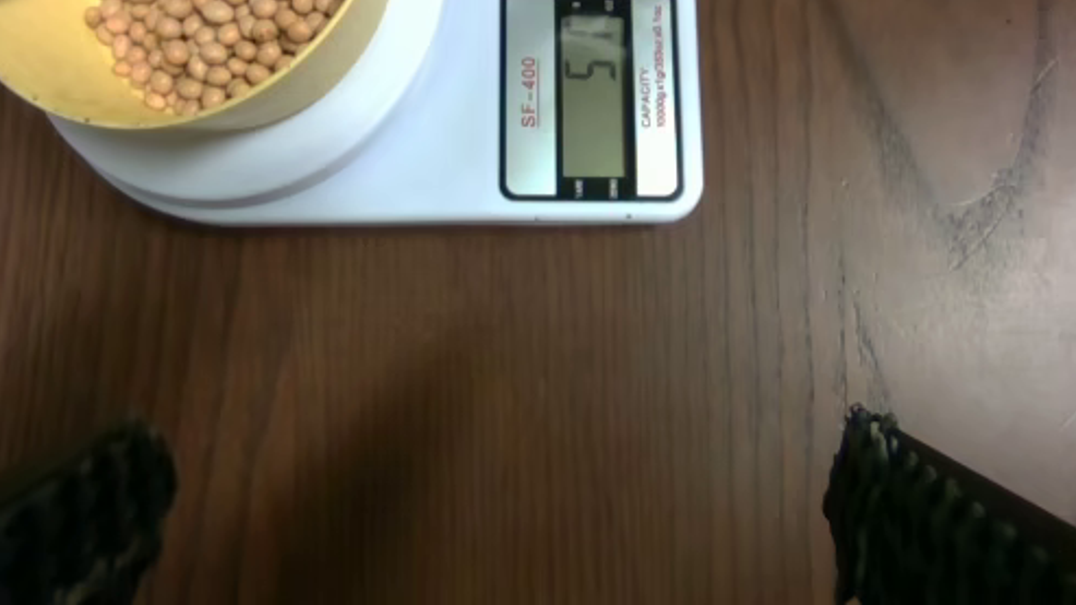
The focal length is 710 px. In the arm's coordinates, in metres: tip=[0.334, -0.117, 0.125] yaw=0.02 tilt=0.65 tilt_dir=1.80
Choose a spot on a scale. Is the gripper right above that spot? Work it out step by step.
Scale: at (507, 116)
Where the gripper would land: (563, 396)
Offset right in the picture ≈ -0.015 m
Offset up in the picture ≈ 0.083 m
Picture right, in the arm's axes = (cos(yaw), sin(yaw)) = (cos(0.02), sin(0.02)) = (1.000, 0.020)
Picture up, in the arm's axes = (-sin(yaw), cos(yaw)) = (-0.020, 1.000)
Move = offset right × picture right + offset up × picture up = -0.015 × (1.000, 0.020) + 0.083 × (-0.020, 1.000) = (-0.017, 0.083) m
New position = tip + move = (0.334, -0.117) + (-0.017, 0.083) = (0.317, -0.034) m
Distance to move = √((-0.017)² + 0.083²) = 0.085 m
Lined up (within 0.02 m)? 0.085 ≥ 0.02, so no
